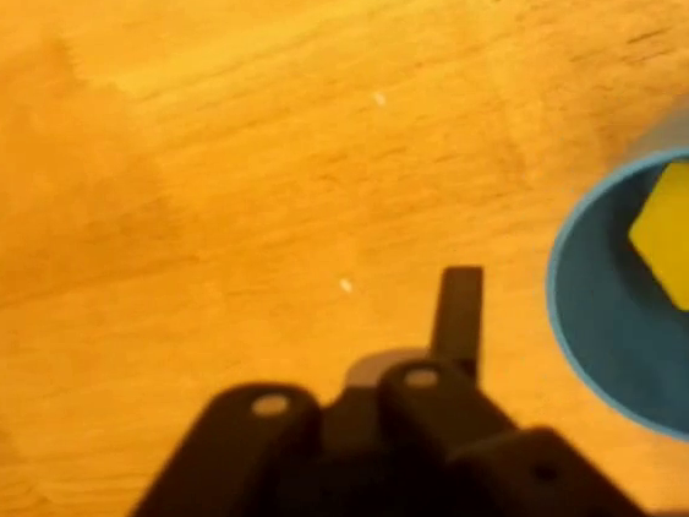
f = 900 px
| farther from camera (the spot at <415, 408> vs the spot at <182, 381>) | spot at <182, 381> |
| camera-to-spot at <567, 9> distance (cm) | 27.4 |
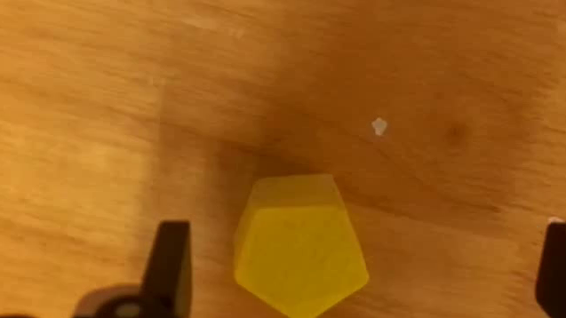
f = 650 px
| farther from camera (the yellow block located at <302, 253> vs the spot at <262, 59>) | spot at <262, 59> |
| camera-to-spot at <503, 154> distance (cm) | 21.9 |
